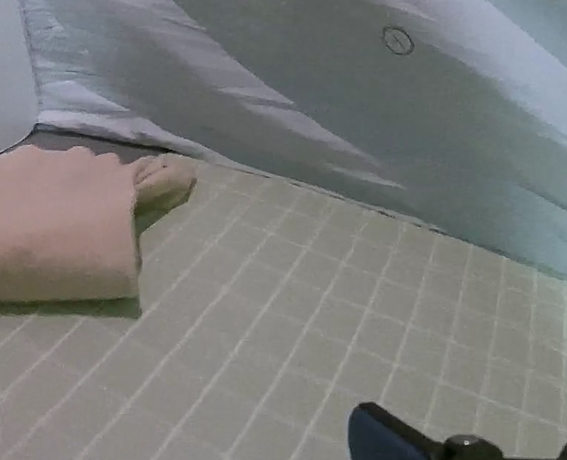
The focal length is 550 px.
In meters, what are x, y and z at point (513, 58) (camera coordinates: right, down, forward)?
(0.214, -0.156, 0.460)

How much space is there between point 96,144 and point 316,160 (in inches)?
10.61

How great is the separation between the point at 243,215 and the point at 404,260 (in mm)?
162

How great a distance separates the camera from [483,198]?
53.6 cm

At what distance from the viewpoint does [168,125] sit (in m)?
0.631

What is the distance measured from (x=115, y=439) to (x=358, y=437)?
0.240 m

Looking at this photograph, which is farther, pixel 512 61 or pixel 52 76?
pixel 52 76

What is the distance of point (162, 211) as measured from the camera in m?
0.530

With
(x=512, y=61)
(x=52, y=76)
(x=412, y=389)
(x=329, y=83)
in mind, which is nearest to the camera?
(x=412, y=389)

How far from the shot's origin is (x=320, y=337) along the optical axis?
0.415m

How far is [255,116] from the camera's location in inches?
23.05

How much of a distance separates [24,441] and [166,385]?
10.2cm

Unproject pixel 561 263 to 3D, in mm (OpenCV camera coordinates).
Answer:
(296, 29, 533)

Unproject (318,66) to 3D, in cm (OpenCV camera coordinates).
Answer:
(3.8, -16.1, 53.2)

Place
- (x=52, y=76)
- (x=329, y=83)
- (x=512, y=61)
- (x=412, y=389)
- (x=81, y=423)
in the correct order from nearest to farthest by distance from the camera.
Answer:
1. (x=81, y=423)
2. (x=412, y=389)
3. (x=512, y=61)
4. (x=329, y=83)
5. (x=52, y=76)

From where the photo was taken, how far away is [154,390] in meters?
0.350

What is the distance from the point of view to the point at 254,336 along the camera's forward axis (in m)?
0.406

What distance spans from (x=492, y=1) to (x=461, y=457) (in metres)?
0.474

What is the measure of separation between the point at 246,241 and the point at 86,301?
0.160 meters

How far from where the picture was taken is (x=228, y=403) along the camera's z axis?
35.1cm

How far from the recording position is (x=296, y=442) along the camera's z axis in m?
0.332

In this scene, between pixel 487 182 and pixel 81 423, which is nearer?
pixel 81 423
